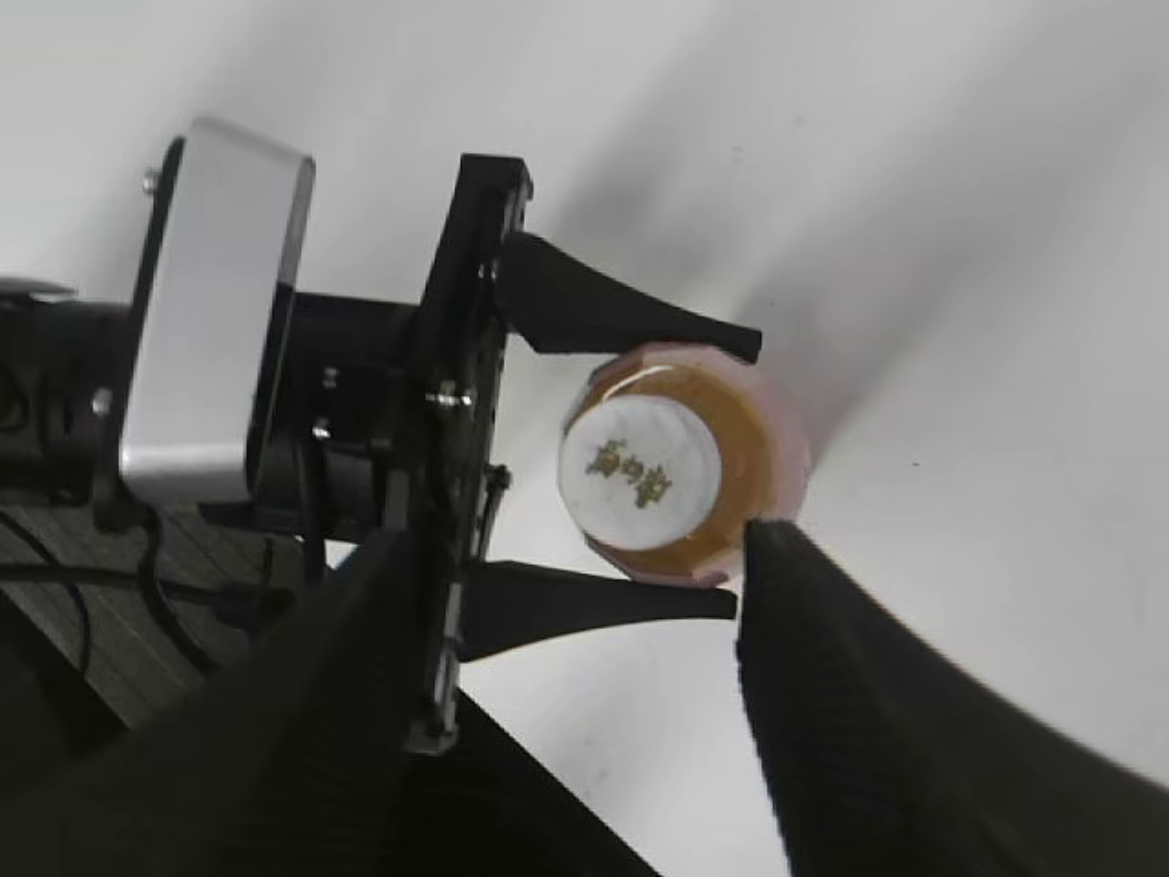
Before I pick it up, is the white cap wider than 7 cm? Answer: No
